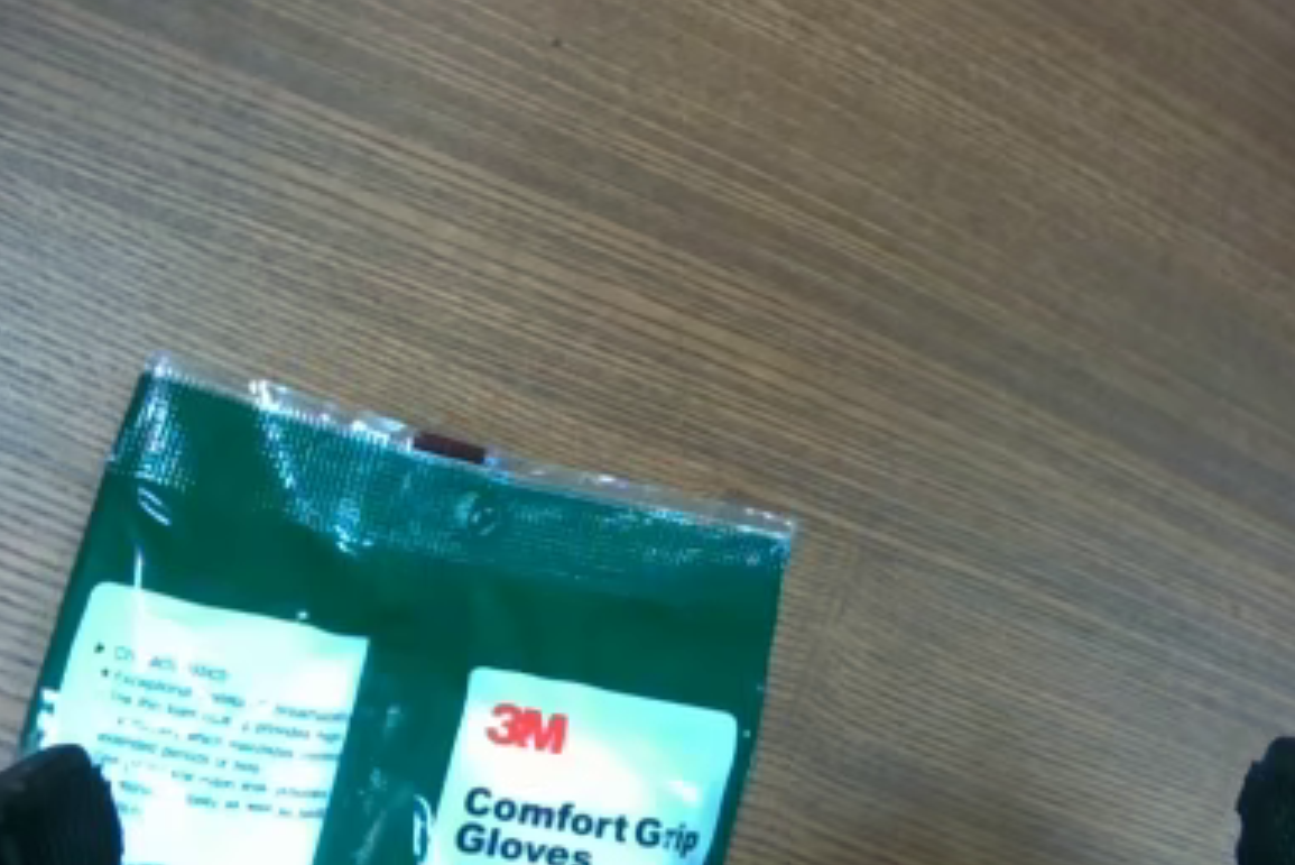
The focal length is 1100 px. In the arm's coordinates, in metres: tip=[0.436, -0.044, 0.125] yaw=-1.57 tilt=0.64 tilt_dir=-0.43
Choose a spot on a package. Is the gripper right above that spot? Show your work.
Package: at (401, 674)
Spot straight below the gripper: (484, 661)
Error right in the image ≈ -0.016 m
Error up in the image ≈ -0.003 m
Image right, in the arm's axes = (cos(yaw), sin(yaw)) = (cos(-1.57), sin(-1.57)) = (0.001, -1.000)
Image up, in the arm's axes = (-sin(yaw), cos(yaw)) = (1.000, 0.001)
Move = error right * image right + error up * image up = -0.016 * (0.001, -1.000) + (-0.003) * (1.000, 0.001) = (-0.003, 0.016) m
New position = tip + move = (0.436, -0.044) + (-0.003, 0.016) = (0.433, -0.028) m
Length of the move = sqrt((-0.003)^2 + 0.016^2) = 0.016 m
Lined up (within 0.02 m)? 0.016 < 0.02, so yes
